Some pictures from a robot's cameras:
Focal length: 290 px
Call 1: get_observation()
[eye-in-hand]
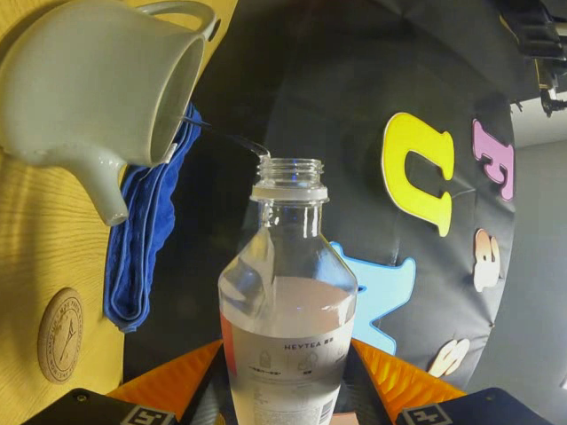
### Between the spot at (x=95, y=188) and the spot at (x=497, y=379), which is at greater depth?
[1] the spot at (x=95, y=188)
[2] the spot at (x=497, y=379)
2

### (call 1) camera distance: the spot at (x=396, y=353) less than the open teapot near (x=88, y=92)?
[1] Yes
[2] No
2

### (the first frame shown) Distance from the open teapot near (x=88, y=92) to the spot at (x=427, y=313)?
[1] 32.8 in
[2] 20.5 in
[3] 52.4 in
1

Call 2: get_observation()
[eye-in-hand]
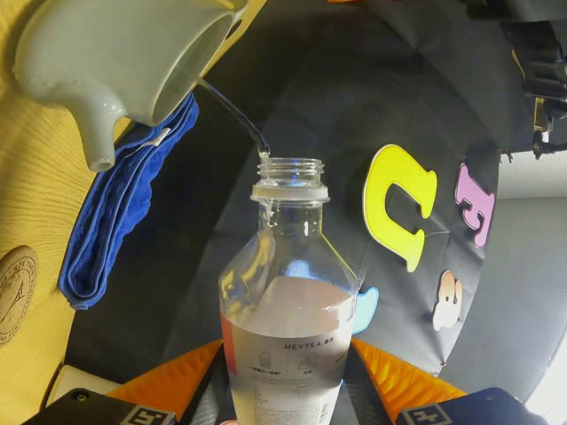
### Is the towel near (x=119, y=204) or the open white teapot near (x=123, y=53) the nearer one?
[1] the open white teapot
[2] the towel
1

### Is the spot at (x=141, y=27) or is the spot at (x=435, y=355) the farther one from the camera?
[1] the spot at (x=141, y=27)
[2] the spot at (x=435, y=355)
2

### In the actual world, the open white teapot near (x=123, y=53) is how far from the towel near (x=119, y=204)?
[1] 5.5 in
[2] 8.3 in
2

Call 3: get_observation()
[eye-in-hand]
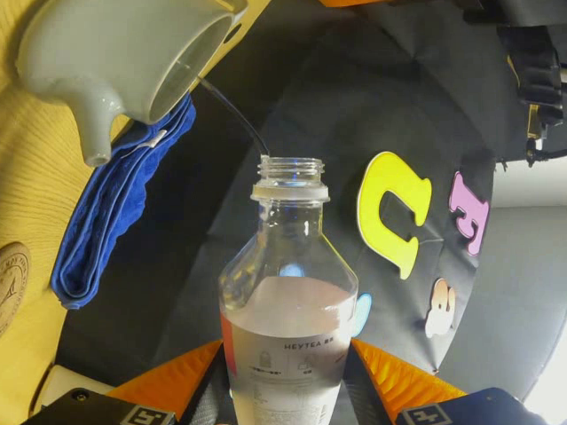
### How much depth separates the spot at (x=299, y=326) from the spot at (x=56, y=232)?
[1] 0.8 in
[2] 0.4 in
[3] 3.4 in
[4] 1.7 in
3

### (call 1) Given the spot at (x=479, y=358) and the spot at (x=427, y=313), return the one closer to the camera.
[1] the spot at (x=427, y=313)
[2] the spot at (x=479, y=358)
1

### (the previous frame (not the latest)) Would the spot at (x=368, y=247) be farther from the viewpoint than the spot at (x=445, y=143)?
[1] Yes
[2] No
2

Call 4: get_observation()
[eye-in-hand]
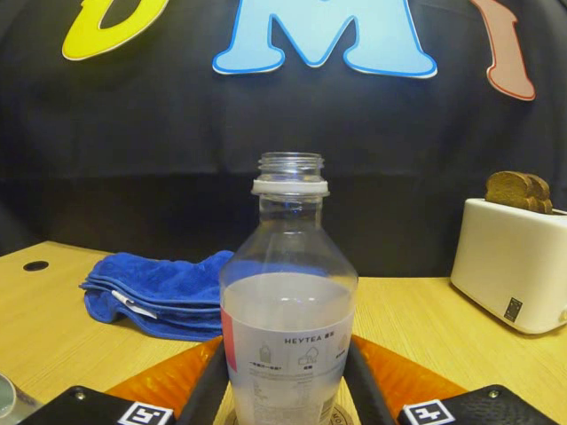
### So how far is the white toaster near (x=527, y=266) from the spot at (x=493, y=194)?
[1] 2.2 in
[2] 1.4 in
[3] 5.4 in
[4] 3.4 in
3

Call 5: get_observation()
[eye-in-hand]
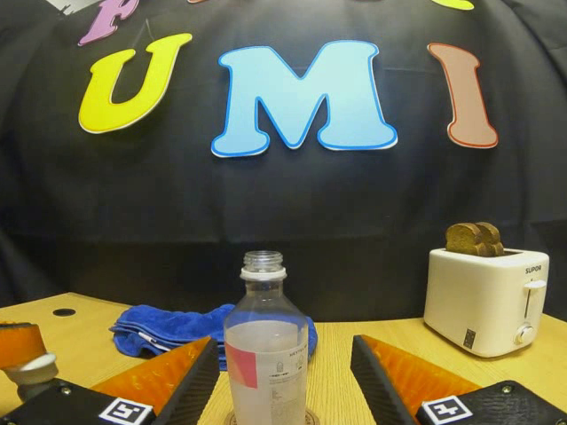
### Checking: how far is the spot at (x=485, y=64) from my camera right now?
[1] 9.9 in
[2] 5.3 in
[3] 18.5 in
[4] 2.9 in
3

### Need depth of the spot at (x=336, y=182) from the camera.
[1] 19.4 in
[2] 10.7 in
1

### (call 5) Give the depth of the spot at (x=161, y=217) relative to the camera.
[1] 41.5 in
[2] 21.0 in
2

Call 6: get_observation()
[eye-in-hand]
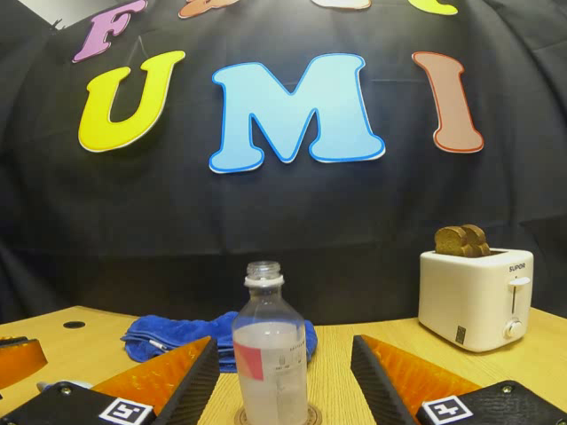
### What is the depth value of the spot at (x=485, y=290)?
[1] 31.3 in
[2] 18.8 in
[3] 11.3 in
3

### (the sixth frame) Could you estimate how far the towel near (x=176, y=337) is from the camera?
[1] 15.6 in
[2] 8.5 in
1

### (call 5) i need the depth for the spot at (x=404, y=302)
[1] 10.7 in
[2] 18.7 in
2

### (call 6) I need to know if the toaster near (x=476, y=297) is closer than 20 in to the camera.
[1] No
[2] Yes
2

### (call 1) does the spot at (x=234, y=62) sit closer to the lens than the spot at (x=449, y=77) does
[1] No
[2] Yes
2

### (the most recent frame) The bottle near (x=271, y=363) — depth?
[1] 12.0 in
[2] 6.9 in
2

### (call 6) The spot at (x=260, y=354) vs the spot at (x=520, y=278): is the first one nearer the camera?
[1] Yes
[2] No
1

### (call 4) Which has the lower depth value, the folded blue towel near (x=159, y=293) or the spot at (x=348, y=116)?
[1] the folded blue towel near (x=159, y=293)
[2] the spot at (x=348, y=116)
1

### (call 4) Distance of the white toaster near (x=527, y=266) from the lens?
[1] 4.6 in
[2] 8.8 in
2

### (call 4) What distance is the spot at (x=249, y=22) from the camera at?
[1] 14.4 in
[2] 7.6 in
1

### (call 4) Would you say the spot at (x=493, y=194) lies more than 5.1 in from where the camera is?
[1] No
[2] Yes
2

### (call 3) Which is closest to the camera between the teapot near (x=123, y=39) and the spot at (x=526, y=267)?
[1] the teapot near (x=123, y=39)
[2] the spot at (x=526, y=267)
1

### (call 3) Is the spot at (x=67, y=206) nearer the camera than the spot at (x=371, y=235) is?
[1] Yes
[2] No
1

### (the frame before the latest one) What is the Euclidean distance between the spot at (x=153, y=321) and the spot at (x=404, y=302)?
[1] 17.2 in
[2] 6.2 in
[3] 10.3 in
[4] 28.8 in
1

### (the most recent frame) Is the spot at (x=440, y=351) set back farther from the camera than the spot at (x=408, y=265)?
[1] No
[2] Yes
1

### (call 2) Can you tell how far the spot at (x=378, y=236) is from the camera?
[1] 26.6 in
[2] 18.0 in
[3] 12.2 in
1

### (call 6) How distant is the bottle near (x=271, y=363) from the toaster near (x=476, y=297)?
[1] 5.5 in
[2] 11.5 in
2

